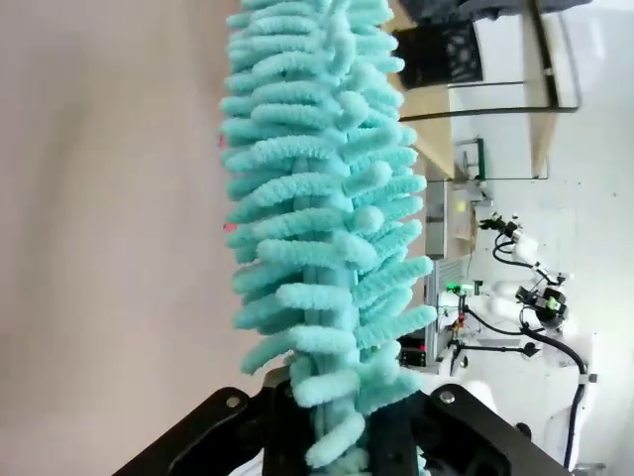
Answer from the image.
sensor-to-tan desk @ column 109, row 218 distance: 0.28 m.
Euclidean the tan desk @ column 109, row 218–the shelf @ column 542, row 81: 0.43 m.
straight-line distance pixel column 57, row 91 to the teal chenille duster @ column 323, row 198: 0.27 m.
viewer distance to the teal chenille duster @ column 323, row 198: 0.11 m.
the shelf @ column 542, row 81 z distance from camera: 0.28 m.
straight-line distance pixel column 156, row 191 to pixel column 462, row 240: 2.42 m.
